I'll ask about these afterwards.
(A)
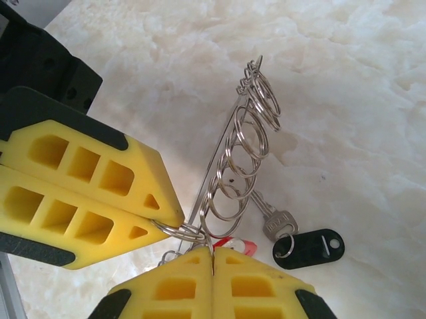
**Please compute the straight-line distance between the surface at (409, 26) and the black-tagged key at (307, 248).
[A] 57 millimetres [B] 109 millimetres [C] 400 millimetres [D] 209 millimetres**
D

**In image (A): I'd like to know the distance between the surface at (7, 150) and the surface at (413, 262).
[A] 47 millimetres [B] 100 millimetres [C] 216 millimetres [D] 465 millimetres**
C

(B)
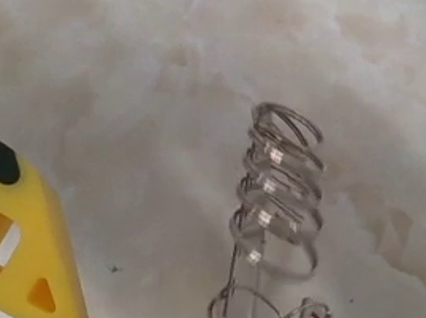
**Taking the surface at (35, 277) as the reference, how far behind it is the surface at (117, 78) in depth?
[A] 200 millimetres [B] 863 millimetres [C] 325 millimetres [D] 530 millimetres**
A

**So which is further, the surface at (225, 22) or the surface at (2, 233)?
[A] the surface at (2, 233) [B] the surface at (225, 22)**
B

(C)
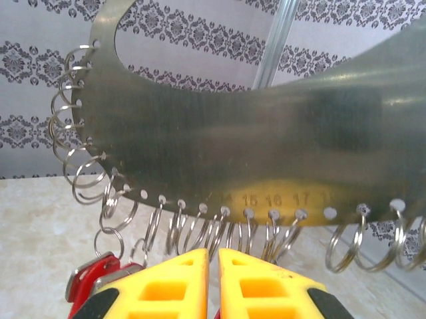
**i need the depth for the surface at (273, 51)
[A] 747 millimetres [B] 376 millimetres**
A

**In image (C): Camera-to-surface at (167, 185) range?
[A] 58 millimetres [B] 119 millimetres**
B

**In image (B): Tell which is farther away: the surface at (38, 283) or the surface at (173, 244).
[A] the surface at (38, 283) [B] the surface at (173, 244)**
B

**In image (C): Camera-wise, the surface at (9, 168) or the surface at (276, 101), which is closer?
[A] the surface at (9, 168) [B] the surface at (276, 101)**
B

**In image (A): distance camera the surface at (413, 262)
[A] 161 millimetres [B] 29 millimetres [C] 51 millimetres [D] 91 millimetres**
A

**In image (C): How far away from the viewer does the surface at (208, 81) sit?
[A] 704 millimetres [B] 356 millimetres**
A

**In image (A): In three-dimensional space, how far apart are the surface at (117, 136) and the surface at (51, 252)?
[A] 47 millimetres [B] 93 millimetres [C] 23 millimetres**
A

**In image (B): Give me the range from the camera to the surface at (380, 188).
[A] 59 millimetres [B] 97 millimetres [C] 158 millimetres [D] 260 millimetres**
D

